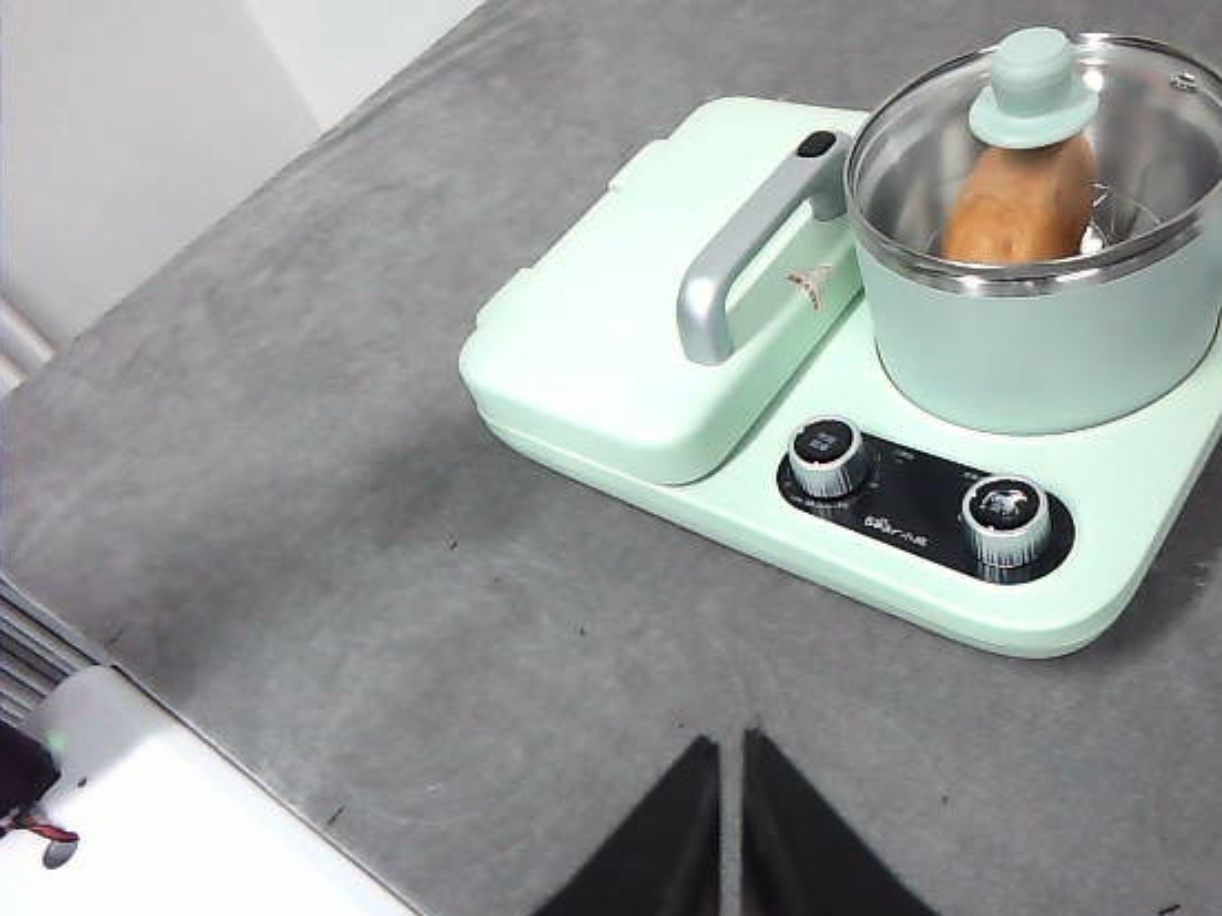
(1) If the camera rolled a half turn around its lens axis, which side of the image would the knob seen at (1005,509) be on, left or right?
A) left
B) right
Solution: A
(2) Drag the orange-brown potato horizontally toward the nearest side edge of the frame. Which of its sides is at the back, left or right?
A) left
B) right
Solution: A
